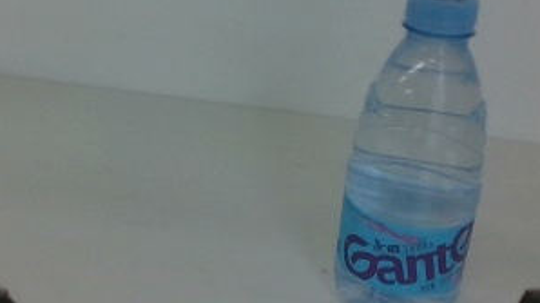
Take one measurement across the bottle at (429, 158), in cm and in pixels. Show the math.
Actual size ≈ 6.1 cm
Edge pixels: (353, 148), (483, 165)
Size in pixels = √((483 − 353)² + (165 − 148)²) = 131 px
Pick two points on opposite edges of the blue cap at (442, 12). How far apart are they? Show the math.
Actual size ≈ 3.0 cm
Edge pixels: (406, 7), (476, 17)
Size in pixels = √((476 − 406)² + (17 − 7)²) = 71 px
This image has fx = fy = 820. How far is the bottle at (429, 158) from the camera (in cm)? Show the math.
Distance = focal length × actual size ÷ size in pixels = 820 × 6.1 ÷ 131 = 38.2 cm
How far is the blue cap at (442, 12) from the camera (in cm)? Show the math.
Distance = focal length × actual size ÷ size in pixels = 820 × 3.0 ÷ 71 = 34.6 cm
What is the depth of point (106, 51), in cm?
67.7
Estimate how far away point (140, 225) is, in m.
0.49
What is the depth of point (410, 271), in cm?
39.4
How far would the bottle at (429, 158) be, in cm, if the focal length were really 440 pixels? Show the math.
Distance = focal length × actual size ÷ size in pixels = 440 × 6.1 ÷ 131 = 20.5 cm
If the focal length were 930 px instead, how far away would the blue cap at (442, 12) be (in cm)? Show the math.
Distance = focal length × actual size ÷ size in pixels = 930 × 3.0 ÷ 71 = 39.3 cm
